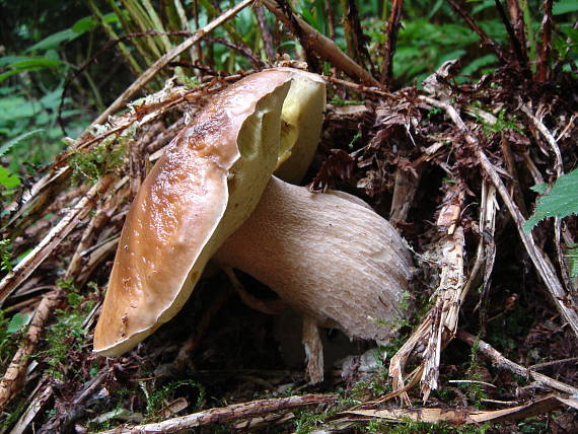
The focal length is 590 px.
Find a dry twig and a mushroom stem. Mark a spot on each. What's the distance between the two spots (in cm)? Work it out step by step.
Dry twig: at (442, 307), depth ≈ 28.5 cm
Mushroom stem: at (324, 259), depth ≈ 30.6 cm
Gap across the image ≈ 5.9 cm
Depth gap = 30.6 − 28.5 = 2.1 cm
Distance = √(gap across the image² + depth gap²) = √(5.9² + 2.1²) = 6.3 cm
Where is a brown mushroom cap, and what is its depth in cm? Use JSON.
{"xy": [192, 207], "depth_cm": 24.3}
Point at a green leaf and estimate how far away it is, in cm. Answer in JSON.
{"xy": [54, 41], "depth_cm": 49.4}
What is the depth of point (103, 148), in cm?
34.1
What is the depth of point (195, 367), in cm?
34.0
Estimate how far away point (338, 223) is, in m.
0.312
